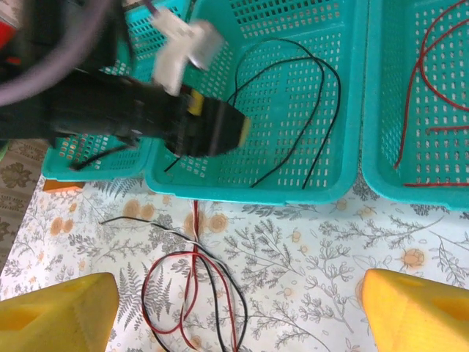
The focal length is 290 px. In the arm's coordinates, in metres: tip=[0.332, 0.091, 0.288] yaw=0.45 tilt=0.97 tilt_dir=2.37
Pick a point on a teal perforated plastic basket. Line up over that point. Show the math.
Teal perforated plastic basket: pixel (435, 158)
Going straight down, the gripper lands at: (350, 301)
Error right in the picture ≈ 0.120 m
Error up in the picture ≈ 0.145 m
Picture right, in the arm's axes = (cos(yaw), sin(yaw)) = (cos(0.45), sin(0.45)) = (0.900, 0.435)
Picture up, in the arm's axes = (-sin(yaw), cos(yaw)) = (-0.435, 0.900)
Move = error right * picture right + error up * picture up = 0.120 * (0.900, 0.435) + 0.145 * (-0.435, 0.900) = (0.045, 0.183) m
Target = tip + move = (0.332, 0.091) + (0.045, 0.183) = (0.377, 0.274) m
Distance to move = sqrt(0.045^2 + 0.183^2) = 0.188 m
Lined up already (within 0.02 m)? 0.188 >= 0.02, so no
